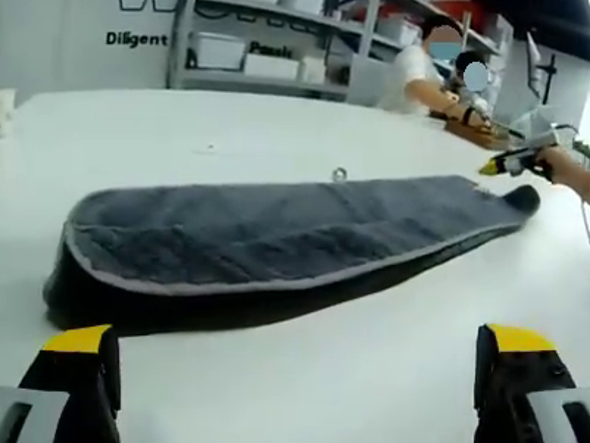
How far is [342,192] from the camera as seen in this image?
0.416 meters

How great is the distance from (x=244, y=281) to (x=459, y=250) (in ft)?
0.886

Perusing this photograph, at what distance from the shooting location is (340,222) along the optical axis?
34.4cm

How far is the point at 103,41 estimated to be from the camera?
1829mm

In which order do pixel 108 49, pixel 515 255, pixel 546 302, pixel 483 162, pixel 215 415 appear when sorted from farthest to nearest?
1. pixel 108 49
2. pixel 483 162
3. pixel 515 255
4. pixel 546 302
5. pixel 215 415

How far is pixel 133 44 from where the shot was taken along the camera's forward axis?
197.9 cm

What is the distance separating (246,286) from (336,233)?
0.104 m

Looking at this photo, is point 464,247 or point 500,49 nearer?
point 464,247

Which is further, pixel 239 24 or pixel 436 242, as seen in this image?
pixel 239 24

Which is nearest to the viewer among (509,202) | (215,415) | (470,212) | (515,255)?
(215,415)

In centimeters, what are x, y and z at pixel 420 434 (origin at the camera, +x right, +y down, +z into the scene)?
(7.6, 13.4, 14.9)

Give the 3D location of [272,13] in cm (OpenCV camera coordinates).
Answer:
(-20.2, -185.0, 235.1)

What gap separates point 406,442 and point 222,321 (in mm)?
147

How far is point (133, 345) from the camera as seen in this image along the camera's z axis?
17.2cm

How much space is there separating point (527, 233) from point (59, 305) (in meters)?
0.634

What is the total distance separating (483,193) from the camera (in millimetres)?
543

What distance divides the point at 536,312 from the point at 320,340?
0.253m

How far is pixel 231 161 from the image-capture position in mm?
461

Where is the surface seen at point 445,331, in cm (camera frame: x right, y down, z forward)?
(12.6, 9.6, 23.1)

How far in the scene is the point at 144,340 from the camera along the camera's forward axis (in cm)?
17.8

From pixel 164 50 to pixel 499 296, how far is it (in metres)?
2.708

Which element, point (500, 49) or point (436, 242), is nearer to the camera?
point (436, 242)

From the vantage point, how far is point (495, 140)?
3.784ft
